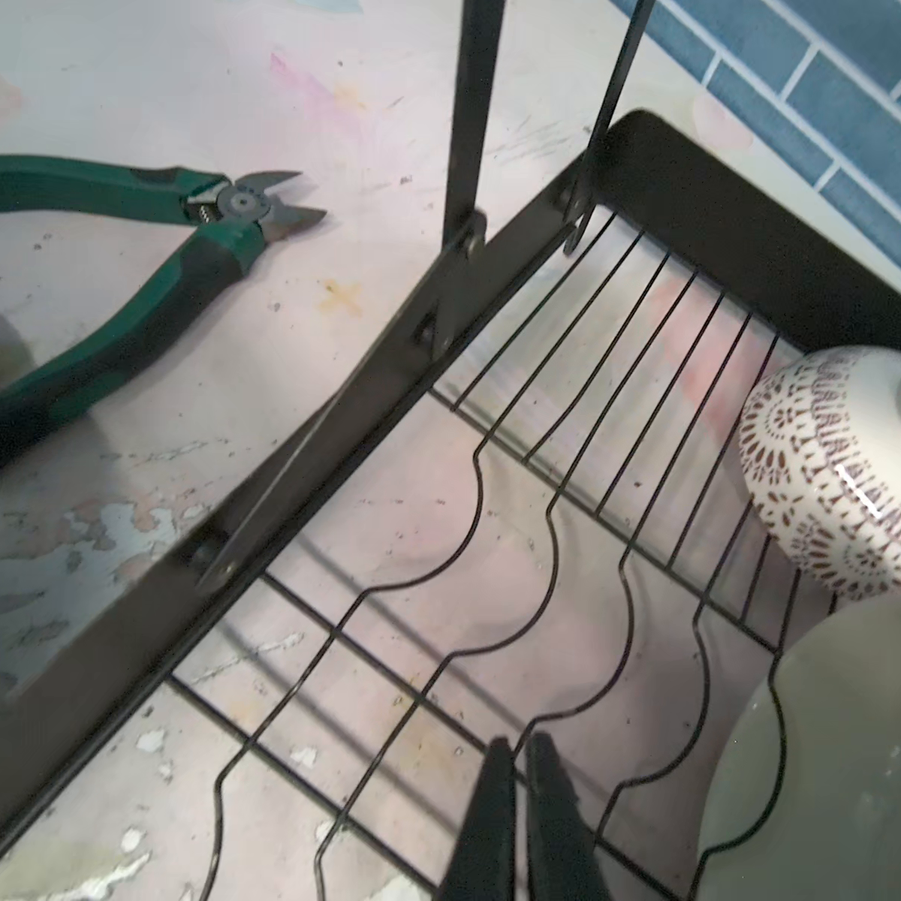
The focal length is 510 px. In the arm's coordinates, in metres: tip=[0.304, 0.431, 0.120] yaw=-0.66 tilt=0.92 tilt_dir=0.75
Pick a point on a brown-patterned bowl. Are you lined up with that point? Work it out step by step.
Brown-patterned bowl: pixel (875, 468)
Where the gripper would land, going straight down: (452, 745)
Offset right in the picture ≈ 0.148 m
Offset up in the picture ≈ 0.087 m
Picture right, in the arm's axes = (cos(yaw), sin(yaw)) = (cos(-0.66), sin(-0.66)) = (0.790, -0.613)
Picture up, in the arm's axes = (-sin(yaw), cos(yaw)) = (0.613, 0.790)
Move = offset right × picture right + offset up × picture up = 0.148 × (0.790, -0.613) + 0.087 × (0.613, 0.790) = (0.170, -0.022) m
Target = tip + move = (0.304, 0.431) + (0.170, -0.022) = (0.474, 0.409) m
Distance to move = √(0.170² + (-0.022)²) = 0.171 m
Lined up (within 0.02 m)? 0.171 ≥ 0.02, so no
